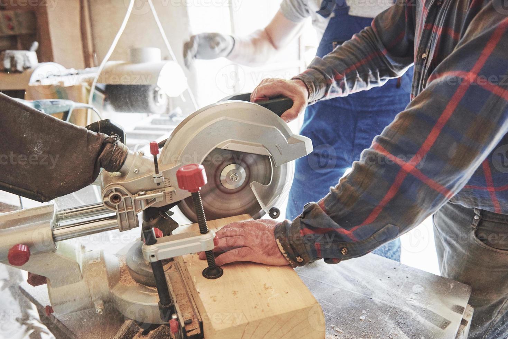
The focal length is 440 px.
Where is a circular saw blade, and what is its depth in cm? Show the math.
Pixel: (230, 193)
Opposite edges: (188, 218), (266, 155)
Span in pixels = √((266 - 188)² + (218 - 155)²) = 100 px
Actual span ≈ 17.0 cm
Depth = focal length × actual span / span in pixels = 440 × 17.0 / 100 = 74.8 cm
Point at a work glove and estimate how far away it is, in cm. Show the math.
Pixel: (207, 46)
Opposite edges: (183, 53), (234, 40)
Span in pixels = √((234 - 183)² + (53 - 40)²) = 53 px
Actual span ≈ 17.0 cm
Depth = focal length × actual span / span in pixels = 440 × 17.0 / 53 = 141.1 cm
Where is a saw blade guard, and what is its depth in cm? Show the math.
Pixel: (242, 140)
Opposite edges: (171, 137), (292, 171)
Span in pixels = √((292 - 171)² + (171 - 137)²) = 126 px
Actual span ≈ 20.6 cm
Depth = focal length × actual span / span in pixels = 440 × 20.6 / 126 = 71.9 cm
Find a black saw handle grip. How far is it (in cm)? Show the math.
Pixel: (266, 102)
Opposite edges: (220, 100), (292, 106)
Span in pixels = √((292 - 220)² + (106 - 100)²) = 72 px
Actual span ≈ 13.0 cm
Depth = focal length × actual span / span in pixels = 440 × 13.0 / 72 = 79.4 cm
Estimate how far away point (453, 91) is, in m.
0.57
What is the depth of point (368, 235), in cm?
61.0
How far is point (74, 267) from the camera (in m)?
0.63
